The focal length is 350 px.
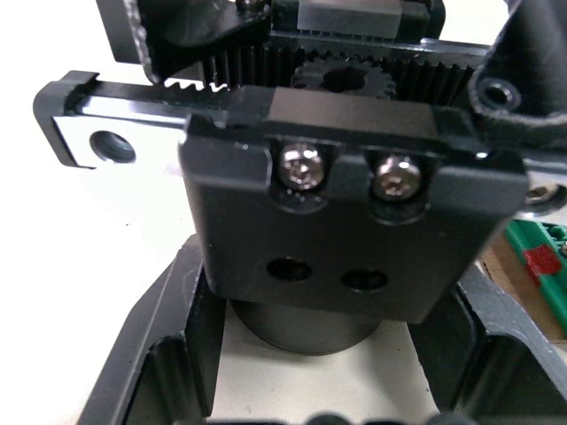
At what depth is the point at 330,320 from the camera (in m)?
0.07

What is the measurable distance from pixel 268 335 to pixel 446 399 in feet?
0.13

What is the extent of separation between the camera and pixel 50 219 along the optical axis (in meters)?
0.11

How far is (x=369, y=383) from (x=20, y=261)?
0.323 feet

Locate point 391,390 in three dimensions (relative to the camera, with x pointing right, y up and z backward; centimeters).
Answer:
(2.6, -4.2, -8.0)

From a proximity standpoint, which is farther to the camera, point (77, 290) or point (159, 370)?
point (77, 290)

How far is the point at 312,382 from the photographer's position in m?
0.08

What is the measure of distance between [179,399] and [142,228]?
56 mm

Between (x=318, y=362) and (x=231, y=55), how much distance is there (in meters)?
0.07

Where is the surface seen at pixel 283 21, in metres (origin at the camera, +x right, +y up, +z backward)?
(0.000, 0.033, -0.061)

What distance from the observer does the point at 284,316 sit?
2.89 inches

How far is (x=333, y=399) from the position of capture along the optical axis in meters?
0.08

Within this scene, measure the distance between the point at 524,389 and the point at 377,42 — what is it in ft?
0.21

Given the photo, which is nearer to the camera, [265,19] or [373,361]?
[265,19]

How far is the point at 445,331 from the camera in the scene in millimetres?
67

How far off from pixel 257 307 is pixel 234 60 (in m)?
0.05

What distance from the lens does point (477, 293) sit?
0.205ft

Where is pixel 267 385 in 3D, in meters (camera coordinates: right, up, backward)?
(-0.003, -0.041, -0.080)

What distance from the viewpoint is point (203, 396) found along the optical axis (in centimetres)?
6.4

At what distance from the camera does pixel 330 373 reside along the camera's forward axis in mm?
82

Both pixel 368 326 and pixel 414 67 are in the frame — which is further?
pixel 368 326
